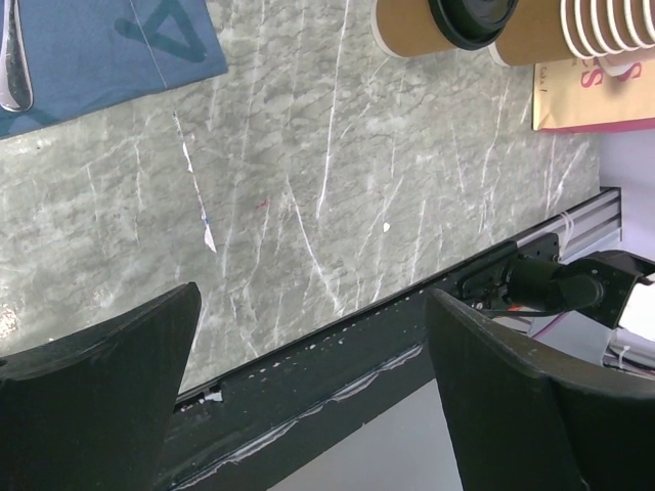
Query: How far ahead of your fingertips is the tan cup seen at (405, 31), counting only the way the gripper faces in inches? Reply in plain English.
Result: Estimated 10.7 in.
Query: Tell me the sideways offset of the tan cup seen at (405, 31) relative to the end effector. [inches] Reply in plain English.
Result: Close to 2.7 in to the right.
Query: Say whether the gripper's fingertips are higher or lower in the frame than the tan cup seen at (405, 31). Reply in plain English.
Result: In the frame, the gripper's fingertips appear lower than the tan cup seen at (405, 31).
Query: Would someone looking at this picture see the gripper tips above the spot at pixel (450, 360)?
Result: Yes.
